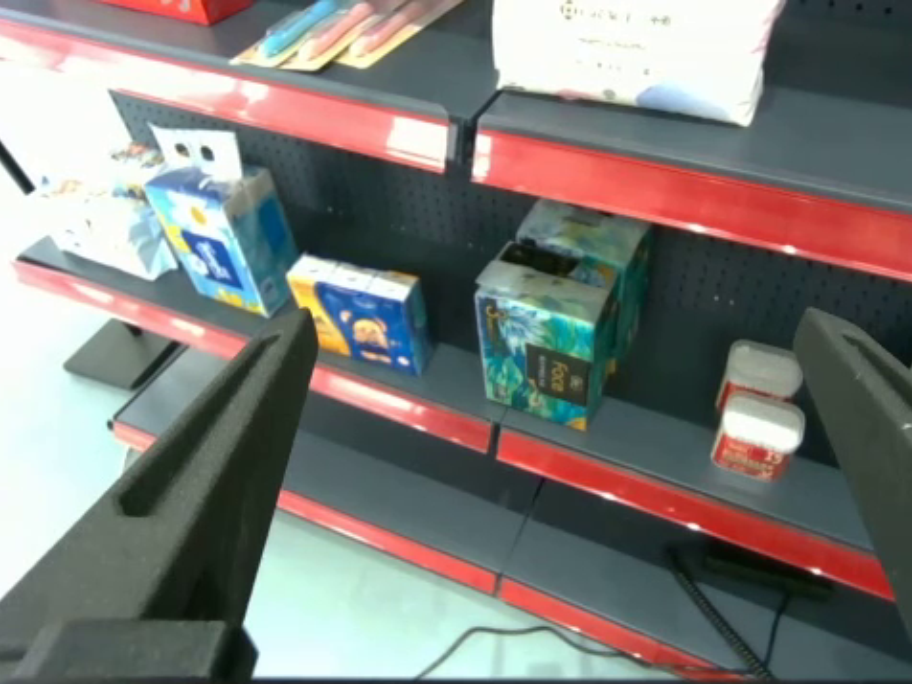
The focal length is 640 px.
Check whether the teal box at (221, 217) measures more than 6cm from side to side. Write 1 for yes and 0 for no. 1
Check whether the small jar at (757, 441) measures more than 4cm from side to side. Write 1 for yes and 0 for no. 1
